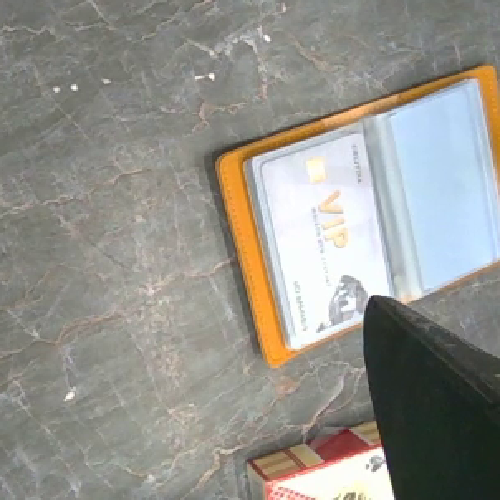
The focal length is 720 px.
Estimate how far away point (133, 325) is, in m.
0.318
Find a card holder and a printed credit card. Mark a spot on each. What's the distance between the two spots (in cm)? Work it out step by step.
Card holder: at (406, 164), depth ≈ 34.0 cm
Printed credit card: at (318, 187), depth ≈ 32.4 cm
Difference in the image plane ≈ 4.7 cm
Depth difference = 34.0 - 32.4 = 1.6 cm
Distance = √(difference in the image plane² + depth difference²) = √(4.7² + 1.6²) = 5.0 cm
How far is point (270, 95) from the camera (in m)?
0.323
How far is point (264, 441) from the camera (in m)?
0.350
